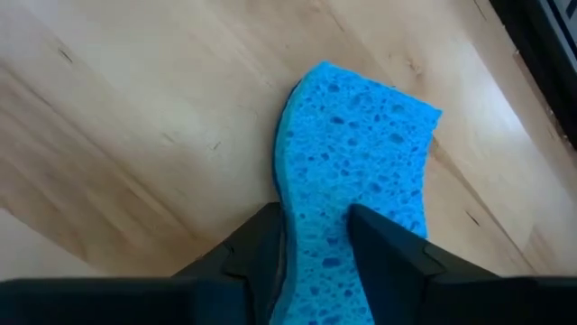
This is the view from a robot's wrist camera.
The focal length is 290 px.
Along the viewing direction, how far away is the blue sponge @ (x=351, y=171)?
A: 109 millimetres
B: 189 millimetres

A

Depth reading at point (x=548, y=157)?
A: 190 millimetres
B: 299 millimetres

A

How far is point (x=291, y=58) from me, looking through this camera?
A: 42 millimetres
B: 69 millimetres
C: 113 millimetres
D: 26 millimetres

C

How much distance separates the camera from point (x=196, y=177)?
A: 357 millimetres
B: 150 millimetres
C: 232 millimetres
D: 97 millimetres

D

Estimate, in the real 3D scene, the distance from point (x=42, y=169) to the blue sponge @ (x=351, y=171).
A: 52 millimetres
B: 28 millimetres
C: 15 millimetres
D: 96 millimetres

D

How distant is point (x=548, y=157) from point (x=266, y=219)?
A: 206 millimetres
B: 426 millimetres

A

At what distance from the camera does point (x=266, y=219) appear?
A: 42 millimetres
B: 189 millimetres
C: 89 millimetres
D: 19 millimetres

C

